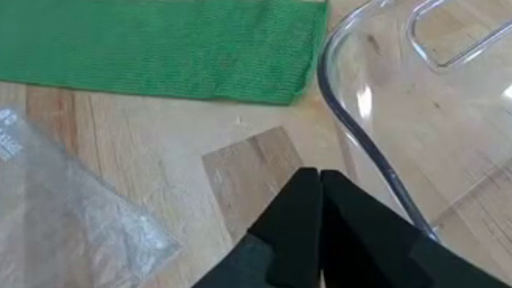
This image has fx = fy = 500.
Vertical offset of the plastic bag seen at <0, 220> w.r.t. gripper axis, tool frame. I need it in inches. down by 3.2
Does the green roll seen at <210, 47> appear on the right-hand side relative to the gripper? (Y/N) N
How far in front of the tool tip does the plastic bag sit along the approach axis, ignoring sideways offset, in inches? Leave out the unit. 4.2
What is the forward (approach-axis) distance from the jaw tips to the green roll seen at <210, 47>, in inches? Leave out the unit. 8.3
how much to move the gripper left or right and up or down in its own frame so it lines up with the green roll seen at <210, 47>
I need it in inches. left by 2.0, then down by 0.9
